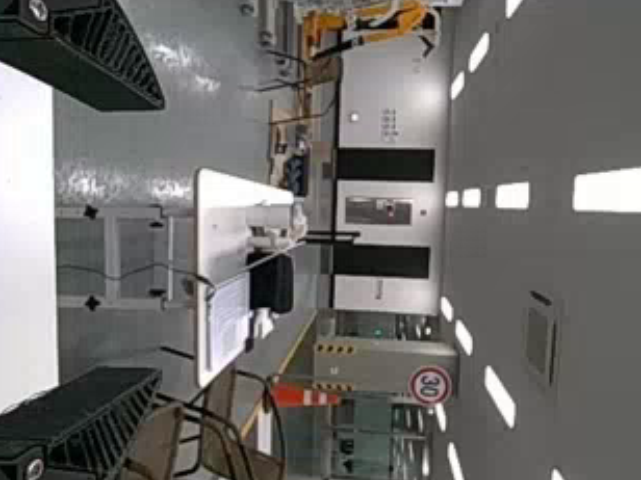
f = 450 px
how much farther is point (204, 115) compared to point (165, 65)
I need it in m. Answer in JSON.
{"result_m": 0.53}

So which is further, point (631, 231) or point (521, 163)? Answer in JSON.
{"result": "point (521, 163)"}

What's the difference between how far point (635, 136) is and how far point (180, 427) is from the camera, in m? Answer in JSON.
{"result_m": 0.97}

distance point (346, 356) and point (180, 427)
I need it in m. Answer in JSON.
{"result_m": 6.01}

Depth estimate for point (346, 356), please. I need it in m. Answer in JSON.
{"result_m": 7.54}

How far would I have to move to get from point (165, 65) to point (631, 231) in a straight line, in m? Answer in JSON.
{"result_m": 2.94}

